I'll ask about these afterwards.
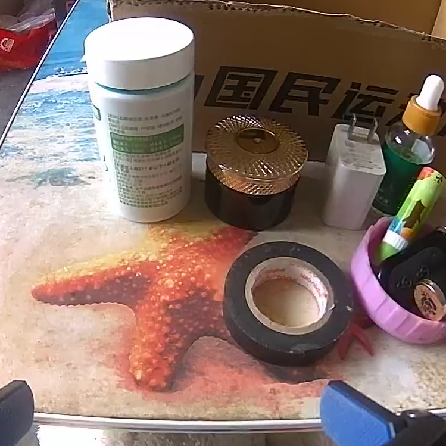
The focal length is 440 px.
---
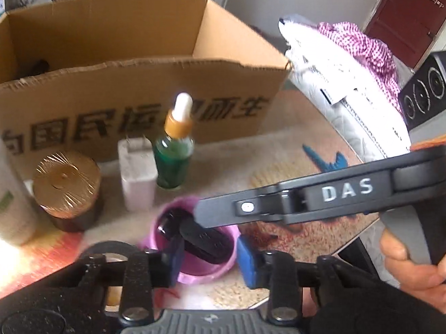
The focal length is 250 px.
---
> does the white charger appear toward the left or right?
left
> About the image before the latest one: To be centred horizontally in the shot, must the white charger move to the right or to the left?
left
